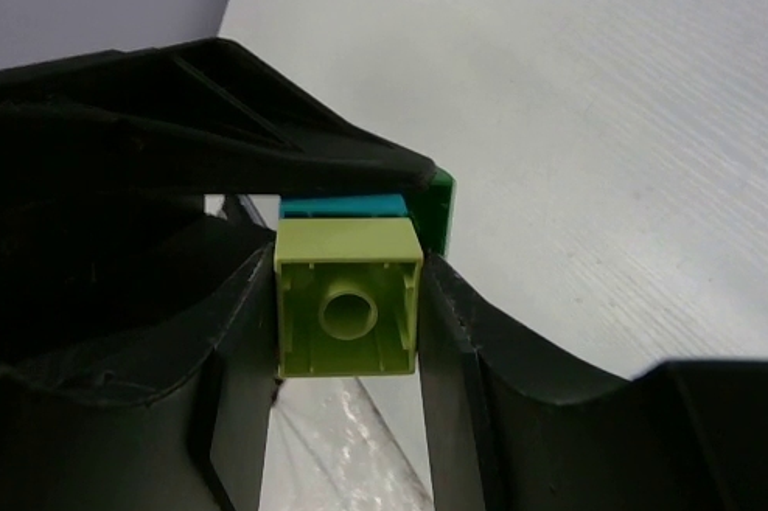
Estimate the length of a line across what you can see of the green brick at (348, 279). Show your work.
Actual span: about 3.5 cm
Opposite edges: (348, 220), (350, 375)
Span in the image = sqrt((350 - 348)^2 + (375 - 220)^2) = 155 px
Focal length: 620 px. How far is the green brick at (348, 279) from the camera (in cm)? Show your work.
Depth = focal length * actual span / span in the image = 620 * 3.5 / 155 = 14.0 cm
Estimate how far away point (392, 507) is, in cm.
45.8
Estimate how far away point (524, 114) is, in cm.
37.3
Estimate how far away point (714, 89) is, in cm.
28.8
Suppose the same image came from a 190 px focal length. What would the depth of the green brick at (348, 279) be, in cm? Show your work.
Depth = focal length * actual span / span in the image = 190 * 3.5 / 155 = 4.3 cm
